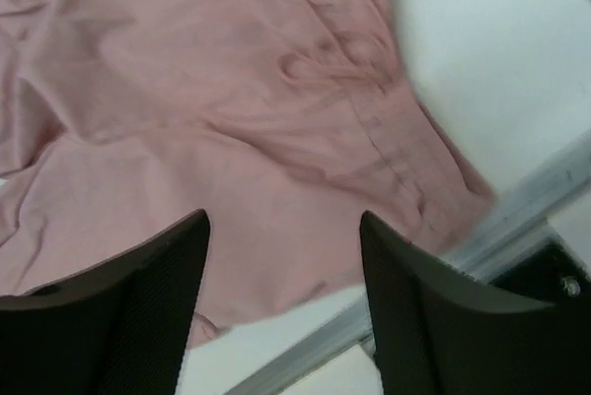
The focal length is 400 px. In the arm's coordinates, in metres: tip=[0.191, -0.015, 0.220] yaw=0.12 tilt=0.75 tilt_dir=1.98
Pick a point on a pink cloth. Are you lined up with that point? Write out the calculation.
Pink cloth: pixel (170, 71)
Spot straight below the gripper: (355, 151)
Offset right in the picture ~ -0.181 m
Offset up in the picture ~ 0.071 m
Picture right, in the arm's axes = (cos(yaw), sin(yaw)) = (cos(0.12), sin(0.12)) = (0.993, 0.120)
Picture up, in the arm's axes = (-sin(yaw), cos(yaw)) = (-0.120, 0.993)
Move = offset right * picture right + offset up * picture up = -0.181 * (0.993, 0.120) + 0.071 * (-0.120, 0.993) = (-0.188, 0.049) m
Target = tip + move = (0.191, -0.015) + (-0.188, 0.049) = (0.003, 0.034) m
Length of the move = sqrt((-0.188)**2 + 0.049**2) = 0.194 m
Lined up (within 0.02 m)? 0.194 >= 0.02, so no
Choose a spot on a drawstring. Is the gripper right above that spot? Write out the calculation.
Drawstring: pixel (351, 69)
Spot straight below the gripper: (355, 151)
Offset right in the picture ~ -0.007 m
Offset up in the picture ~ 0.071 m
Picture right, in the arm's axes = (cos(yaw), sin(yaw)) = (cos(0.12), sin(0.12)) = (0.993, 0.120)
Picture up, in the arm's axes = (-sin(yaw), cos(yaw)) = (-0.120, 0.993)
Move = offset right * picture right + offset up * picture up = -0.007 * (0.993, 0.120) + 0.071 * (-0.120, 0.993) = (-0.015, 0.070) m
Target = tip + move = (0.191, -0.015) + (-0.015, 0.070) = (0.176, 0.055) m
Length of the move = sqrt((-0.015)**2 + 0.070**2) = 0.072 m
Lined up (within 0.02 m)? 0.072 >= 0.02, so no
